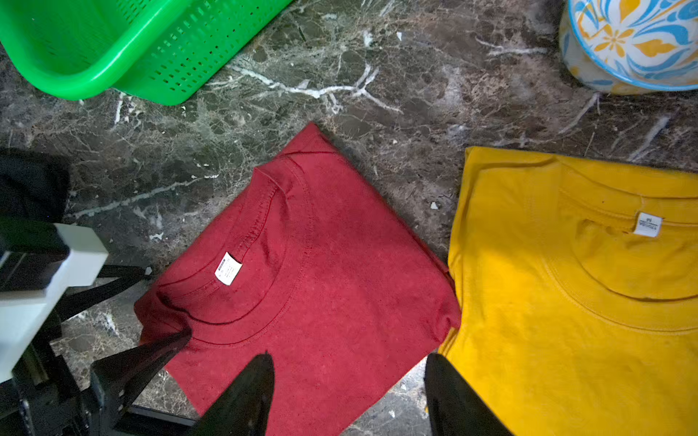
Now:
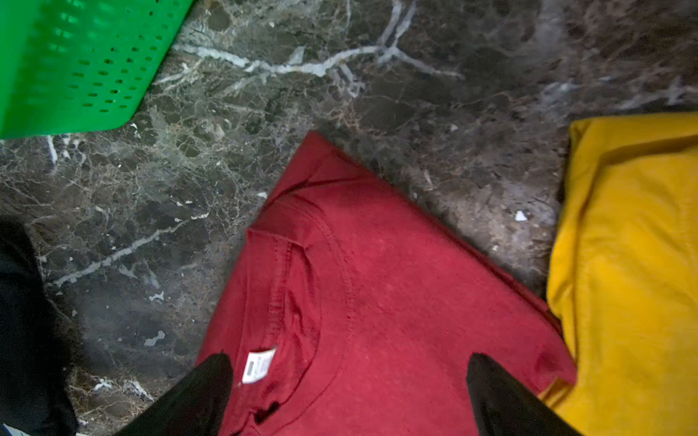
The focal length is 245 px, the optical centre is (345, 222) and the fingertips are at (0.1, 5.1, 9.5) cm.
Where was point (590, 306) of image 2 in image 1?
[471, 266]
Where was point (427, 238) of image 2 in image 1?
[368, 206]
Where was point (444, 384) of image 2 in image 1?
[366, 319]
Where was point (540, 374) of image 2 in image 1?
[439, 322]
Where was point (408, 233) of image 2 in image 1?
[359, 197]
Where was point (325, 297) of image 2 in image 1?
[292, 235]
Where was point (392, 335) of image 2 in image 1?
[335, 272]
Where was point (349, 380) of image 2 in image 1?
[295, 313]
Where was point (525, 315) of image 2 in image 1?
[430, 271]
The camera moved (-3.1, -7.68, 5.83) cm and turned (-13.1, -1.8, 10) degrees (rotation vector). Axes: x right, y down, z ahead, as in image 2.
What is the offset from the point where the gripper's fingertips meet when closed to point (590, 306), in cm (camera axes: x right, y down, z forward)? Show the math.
In image 1: (471, 266)
Lens distortion: small
Without the rotation = (471, 266) rotated by (13.1, 1.8, -10) degrees = (481, 187)
Shift in y = 187 - 306 = -119 px
Pixels from centre = 187 - 222 = -35 px
Depth = (focal length × move down - pixels from centre × move ahead) / shift = (245 × (-7.68) - (-35) × 5.83) / (-119) = (-1881.6 - (-204.05)) / (-119) = -1677.55 / (-119) = 14.1 cm
Right of the camera ≈ 14.2 cm
Down from the camera ≈ 4.5 cm
Offset = (right, down, depth) - fingertips = (14.2, 4.5, 14.1) - (0.1, 5.1, 9.5) = (14.1, -0.6, 4.6) cm
Between the fingers? no
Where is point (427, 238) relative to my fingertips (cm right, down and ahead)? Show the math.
In image 1: (368, 206)
Lens distortion: small
Without the rotation = (368, 206) rotated by (13.1, 1.8, -10) degrees = (369, 143)
Shift in y = 143 - 238 = -95 px
Pixels from centre = 143 - 222 = -79 px
Depth = (focal length × move down - pixels from centre × move ahead) / shift = (245 × (-7.68) - (-79) × 5.83) / (-95) = (-1881.6 - (-460.57)) / (-95) = -1421.03 / (-95) = 15.0 cm
Right of the camera = (x - centre x) × depth / focal length = (427 - 345) × 15.0 / 245 = 5.0 cm
Down from the camera = (y - centre y) × depth / focal length = (238 - 222) × 15.0 / 245 = 1.0 cm
Offset = (right, down, depth) - fingertips = (5.0, 1.0, 15.0) - (0.1, 5.1, 9.5) = (4.9, -4.1, 5.5) cm
Between the fingers? no
